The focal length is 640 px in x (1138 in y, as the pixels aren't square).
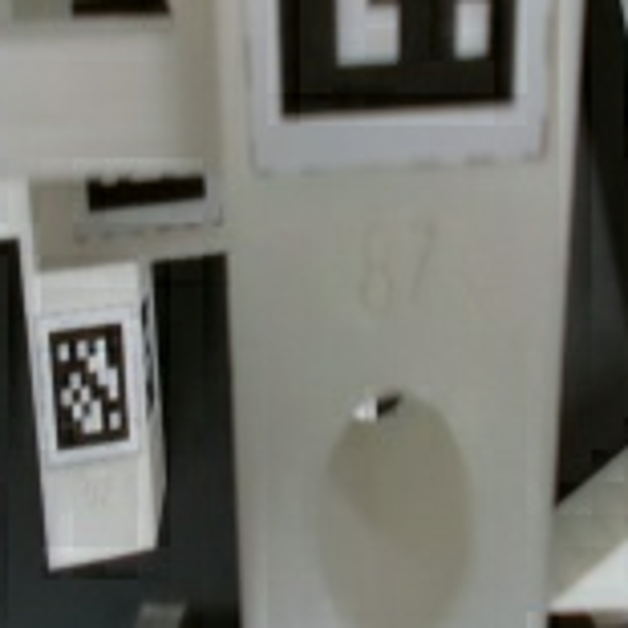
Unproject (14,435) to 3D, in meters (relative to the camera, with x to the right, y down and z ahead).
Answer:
(-0.102, 0.023, 0.223)

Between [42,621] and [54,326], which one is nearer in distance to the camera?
[54,326]

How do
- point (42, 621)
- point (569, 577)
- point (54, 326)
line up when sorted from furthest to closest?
point (42, 621) > point (569, 577) > point (54, 326)

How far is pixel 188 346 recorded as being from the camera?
0.222 m

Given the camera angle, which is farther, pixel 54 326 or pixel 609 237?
pixel 609 237

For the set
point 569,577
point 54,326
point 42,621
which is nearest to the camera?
point 54,326

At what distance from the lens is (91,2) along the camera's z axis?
114mm

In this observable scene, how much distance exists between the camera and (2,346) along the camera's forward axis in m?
0.219

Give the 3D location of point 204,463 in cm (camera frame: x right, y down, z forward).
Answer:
(-3.9, 3.0, 22.7)

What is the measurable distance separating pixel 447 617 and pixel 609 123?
0.186 m

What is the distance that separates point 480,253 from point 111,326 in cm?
15.0

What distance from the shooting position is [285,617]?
0.067m

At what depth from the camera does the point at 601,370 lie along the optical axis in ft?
0.756

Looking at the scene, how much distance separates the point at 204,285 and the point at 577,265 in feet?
0.431

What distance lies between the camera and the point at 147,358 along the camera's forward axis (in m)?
0.202

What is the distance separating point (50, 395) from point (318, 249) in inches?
6.03

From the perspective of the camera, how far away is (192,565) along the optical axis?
23.2 centimetres

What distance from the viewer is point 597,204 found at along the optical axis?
0.224 meters

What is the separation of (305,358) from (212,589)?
0.600ft

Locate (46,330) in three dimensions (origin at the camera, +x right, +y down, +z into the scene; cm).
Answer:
(-7.7, 0.3, 18.9)

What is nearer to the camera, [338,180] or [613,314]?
[338,180]

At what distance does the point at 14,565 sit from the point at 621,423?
0.721 ft

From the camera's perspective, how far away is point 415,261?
0.060m
